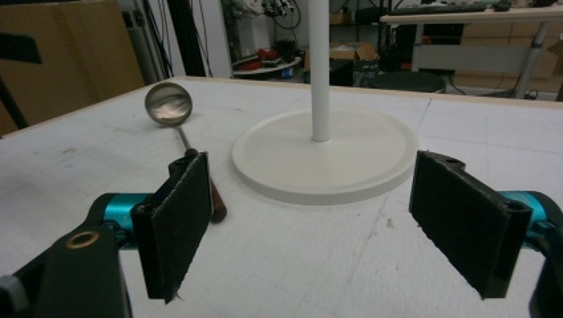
<question>How far do you reckon the spot at pixel (361,170) is from the ladle bowl near (167,105)?
[1] 32 centimetres
[2] 53 centimetres</question>
<answer>[1] 32 centimetres</answer>
<question>What's the distance to the spot at pixel (361,31) from the camera position?
[1] 624 centimetres
[2] 306 centimetres
[3] 1273 centimetres
[4] 2599 centimetres</question>
<answer>[2] 306 centimetres</answer>
<question>I'm trying to figure out if the spot at pixel (94,107) or the ladle bowl near (167,105) is closer to the camera. Which?
[1] the ladle bowl near (167,105)
[2] the spot at pixel (94,107)</question>
<answer>[1] the ladle bowl near (167,105)</answer>
<question>I need the actual distance from the spot at pixel (477,54) to the spot at pixel (94,107), not the on-screen one.
[1] 708 centimetres
[2] 463 centimetres
[3] 198 centimetres
[4] 303 centimetres</question>
<answer>[3] 198 centimetres</answer>
